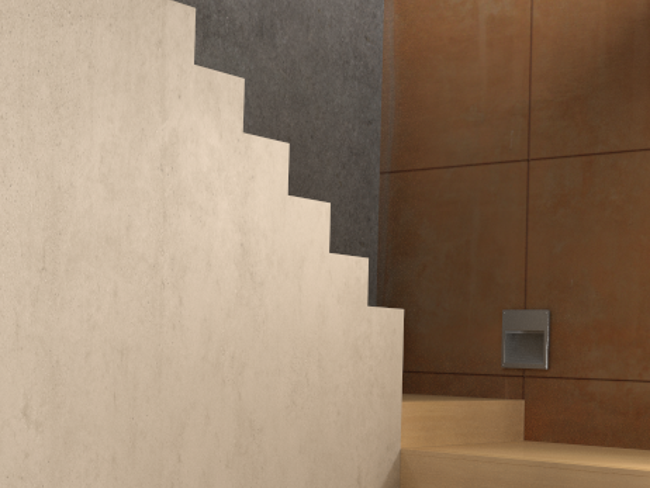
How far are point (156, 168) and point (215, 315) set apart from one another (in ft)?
1.74

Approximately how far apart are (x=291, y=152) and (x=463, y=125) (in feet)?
2.83

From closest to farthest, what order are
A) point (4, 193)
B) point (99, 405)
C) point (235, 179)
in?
point (4, 193) → point (99, 405) → point (235, 179)

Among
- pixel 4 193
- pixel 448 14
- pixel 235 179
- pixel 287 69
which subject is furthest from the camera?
pixel 448 14

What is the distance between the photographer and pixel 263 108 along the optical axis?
5532mm

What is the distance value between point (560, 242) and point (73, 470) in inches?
112

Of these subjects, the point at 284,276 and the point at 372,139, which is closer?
the point at 284,276

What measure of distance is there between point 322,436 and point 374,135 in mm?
2157

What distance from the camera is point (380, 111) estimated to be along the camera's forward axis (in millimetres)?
6273

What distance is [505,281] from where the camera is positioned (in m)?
5.79

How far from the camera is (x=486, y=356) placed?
5815mm

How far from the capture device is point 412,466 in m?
4.82

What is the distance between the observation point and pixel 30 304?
133 inches

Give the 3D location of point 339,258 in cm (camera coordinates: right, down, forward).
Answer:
(5, 5, 458)

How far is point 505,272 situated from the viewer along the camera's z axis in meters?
5.80

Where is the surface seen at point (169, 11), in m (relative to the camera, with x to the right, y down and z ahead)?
(-0.48, -0.72, 3.89)

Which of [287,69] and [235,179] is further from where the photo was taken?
[287,69]

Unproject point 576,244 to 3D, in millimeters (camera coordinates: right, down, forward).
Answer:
(1082, 5, 5612)

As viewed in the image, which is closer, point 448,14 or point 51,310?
point 51,310

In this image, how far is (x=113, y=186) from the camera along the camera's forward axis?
3.66m

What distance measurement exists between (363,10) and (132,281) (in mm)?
2862

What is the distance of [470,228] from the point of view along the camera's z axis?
233 inches

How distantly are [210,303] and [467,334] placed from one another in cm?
216
